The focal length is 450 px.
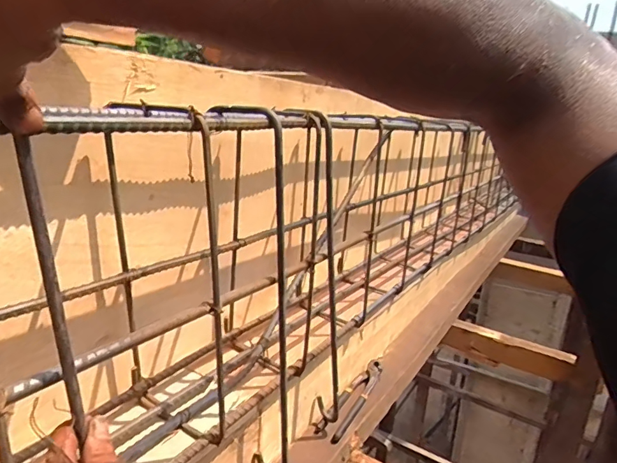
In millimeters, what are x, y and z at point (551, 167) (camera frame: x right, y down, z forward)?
(124, -33, 233)

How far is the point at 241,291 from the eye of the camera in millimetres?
469

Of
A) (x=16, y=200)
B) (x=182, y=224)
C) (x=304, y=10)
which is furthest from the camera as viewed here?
(x=182, y=224)

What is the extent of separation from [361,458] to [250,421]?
25.3 cm

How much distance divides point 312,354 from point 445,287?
0.773m

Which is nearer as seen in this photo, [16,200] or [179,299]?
[16,200]

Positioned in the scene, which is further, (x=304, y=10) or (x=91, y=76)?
(x=91, y=76)

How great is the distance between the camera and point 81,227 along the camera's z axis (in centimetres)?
47.1

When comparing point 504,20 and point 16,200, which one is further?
point 16,200

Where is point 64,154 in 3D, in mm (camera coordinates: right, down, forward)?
(-238, -75, 443)

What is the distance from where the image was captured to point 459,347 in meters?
1.216

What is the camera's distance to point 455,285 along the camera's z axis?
134.9 centimetres

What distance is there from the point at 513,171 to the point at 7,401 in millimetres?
331

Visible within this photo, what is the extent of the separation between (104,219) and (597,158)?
0.453m

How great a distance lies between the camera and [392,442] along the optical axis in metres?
2.067

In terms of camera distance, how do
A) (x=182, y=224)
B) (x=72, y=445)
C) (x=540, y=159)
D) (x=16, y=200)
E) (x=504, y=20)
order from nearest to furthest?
(x=504, y=20) < (x=540, y=159) < (x=72, y=445) < (x=16, y=200) < (x=182, y=224)

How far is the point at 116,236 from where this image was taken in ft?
1.631

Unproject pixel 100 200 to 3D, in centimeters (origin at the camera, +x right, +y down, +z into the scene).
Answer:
(-22.3, -3.3, 48.7)

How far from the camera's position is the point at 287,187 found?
794mm

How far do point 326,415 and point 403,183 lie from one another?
72.6 centimetres

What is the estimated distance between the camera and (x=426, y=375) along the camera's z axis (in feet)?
8.691

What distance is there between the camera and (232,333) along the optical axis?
2.243 ft
